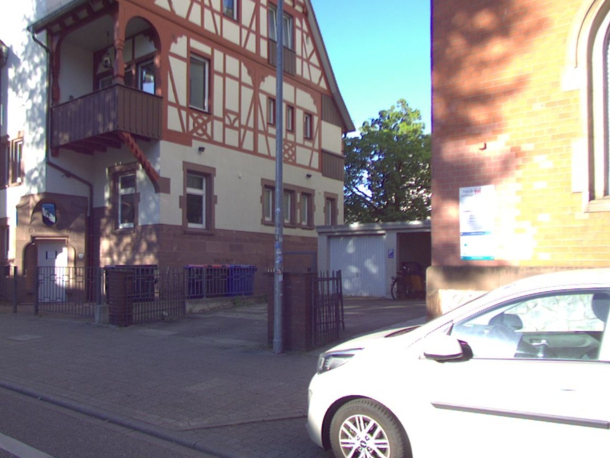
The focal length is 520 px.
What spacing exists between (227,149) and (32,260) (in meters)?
7.69

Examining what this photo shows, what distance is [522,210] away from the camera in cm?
692

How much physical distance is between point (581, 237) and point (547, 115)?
1.45 meters

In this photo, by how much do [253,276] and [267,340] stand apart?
6388mm

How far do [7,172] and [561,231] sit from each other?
17833mm

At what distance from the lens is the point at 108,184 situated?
1692cm

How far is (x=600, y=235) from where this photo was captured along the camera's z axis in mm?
6420

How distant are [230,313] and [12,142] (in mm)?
10110

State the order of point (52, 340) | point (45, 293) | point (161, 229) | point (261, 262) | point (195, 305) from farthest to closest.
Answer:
point (261, 262), point (45, 293), point (161, 229), point (195, 305), point (52, 340)

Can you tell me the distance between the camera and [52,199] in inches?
632

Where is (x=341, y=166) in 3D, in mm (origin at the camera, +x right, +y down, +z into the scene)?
(1608, -2805, 24972)

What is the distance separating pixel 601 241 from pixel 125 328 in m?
8.63

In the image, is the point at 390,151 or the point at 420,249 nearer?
the point at 420,249

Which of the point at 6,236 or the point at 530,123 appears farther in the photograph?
the point at 6,236

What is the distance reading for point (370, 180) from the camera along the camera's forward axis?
123 feet

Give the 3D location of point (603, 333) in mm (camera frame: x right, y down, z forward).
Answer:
(1594, 555, 3114)

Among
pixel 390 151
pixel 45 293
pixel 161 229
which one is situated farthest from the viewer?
pixel 390 151

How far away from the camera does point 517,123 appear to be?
22.7 ft

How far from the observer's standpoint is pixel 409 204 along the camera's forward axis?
38.6 meters

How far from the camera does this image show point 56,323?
39.3 feet

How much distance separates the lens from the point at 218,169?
17771 millimetres

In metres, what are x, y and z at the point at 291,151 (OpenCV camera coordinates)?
(-0.60, -3.07, 21.68)

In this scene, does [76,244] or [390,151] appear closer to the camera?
[76,244]
